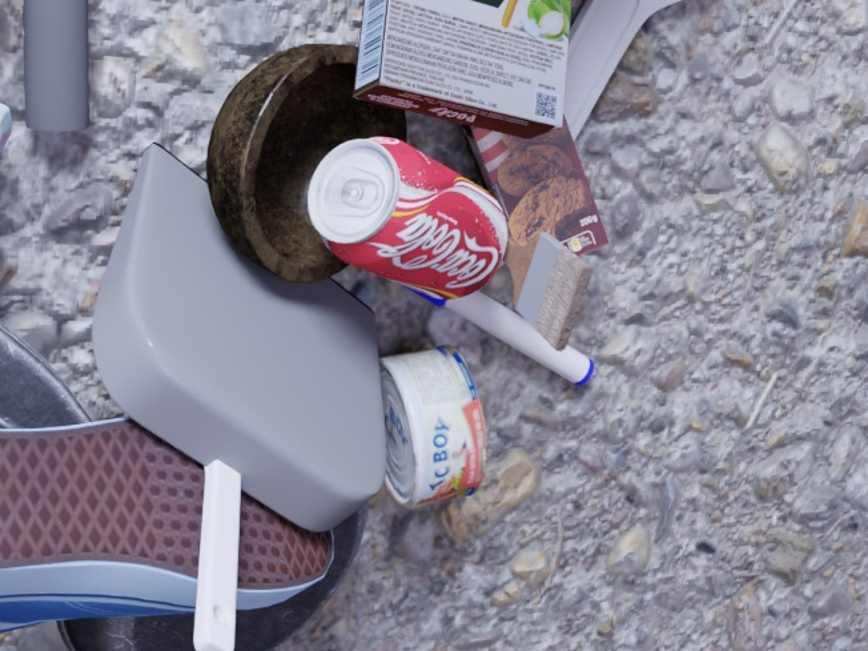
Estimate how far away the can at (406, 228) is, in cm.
61.3
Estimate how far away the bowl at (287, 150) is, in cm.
62.3
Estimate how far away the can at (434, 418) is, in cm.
68.2
